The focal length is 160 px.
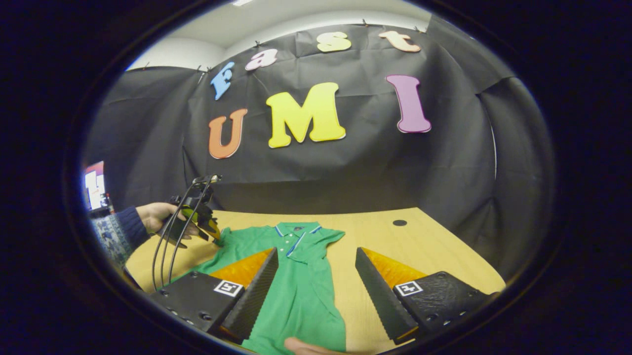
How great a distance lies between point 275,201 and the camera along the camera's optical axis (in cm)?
70.6

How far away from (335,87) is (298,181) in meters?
0.508

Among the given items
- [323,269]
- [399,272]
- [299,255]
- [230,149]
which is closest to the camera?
[399,272]

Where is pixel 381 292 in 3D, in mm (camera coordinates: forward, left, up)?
(72, -42, -81)

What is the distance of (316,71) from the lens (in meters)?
0.600

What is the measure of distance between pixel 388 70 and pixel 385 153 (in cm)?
47.3

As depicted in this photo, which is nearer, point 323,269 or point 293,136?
point 323,269

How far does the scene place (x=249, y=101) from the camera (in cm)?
70.2

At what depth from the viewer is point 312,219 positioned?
24.80 inches

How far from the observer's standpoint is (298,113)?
0.639 m

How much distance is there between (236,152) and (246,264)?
74.7cm

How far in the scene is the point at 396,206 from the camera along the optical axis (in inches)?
24.08

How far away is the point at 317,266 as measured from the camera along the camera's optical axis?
1.046 ft

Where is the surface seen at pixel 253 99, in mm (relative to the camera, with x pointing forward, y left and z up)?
(696, 344, 507)

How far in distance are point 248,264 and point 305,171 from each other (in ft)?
1.824

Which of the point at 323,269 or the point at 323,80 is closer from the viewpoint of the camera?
the point at 323,269

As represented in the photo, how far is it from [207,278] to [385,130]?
653 millimetres

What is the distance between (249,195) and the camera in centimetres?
72.4

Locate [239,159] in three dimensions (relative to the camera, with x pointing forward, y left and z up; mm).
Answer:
(716, 389, 127)

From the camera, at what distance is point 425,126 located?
1.588ft

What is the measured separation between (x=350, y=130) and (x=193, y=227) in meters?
0.643

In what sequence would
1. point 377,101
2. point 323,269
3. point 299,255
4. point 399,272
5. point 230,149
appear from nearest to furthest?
point 399,272 → point 323,269 → point 299,255 → point 377,101 → point 230,149

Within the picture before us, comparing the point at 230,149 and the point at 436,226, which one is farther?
the point at 230,149
